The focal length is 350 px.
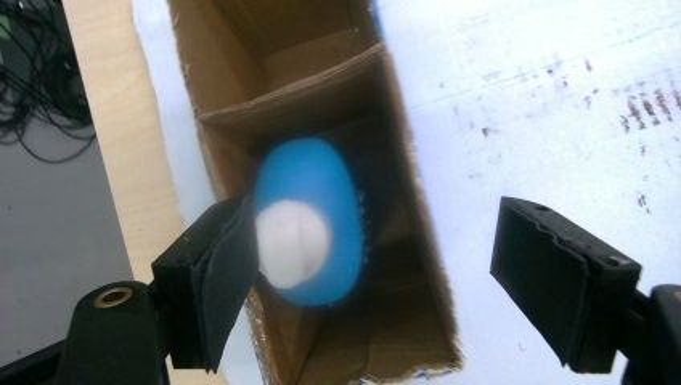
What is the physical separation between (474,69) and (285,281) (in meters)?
0.265

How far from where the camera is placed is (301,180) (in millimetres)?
157

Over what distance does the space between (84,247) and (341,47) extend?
3.564 feet

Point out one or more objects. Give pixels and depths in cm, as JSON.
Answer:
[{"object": "open cardboard box", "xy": [402, 233], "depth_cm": 31.8}]

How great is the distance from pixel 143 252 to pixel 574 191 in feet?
1.377

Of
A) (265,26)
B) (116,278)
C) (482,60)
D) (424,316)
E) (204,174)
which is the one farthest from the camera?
(116,278)

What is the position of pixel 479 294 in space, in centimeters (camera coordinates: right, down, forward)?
(12.6, 9.2, 31.0)

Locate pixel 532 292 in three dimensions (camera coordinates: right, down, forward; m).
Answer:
(0.047, 0.025, 0.084)

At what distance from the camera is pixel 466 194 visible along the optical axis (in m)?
0.310

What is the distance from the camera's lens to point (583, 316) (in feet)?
0.223

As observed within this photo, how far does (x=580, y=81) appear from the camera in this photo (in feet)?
0.981

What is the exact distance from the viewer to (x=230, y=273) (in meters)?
0.083

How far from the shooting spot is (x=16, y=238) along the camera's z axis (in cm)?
106.4

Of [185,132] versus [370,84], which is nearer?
[370,84]

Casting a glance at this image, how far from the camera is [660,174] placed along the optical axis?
0.292 metres

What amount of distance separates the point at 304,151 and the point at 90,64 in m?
0.344

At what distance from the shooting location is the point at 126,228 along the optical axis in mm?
366

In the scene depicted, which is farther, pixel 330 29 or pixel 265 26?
pixel 330 29
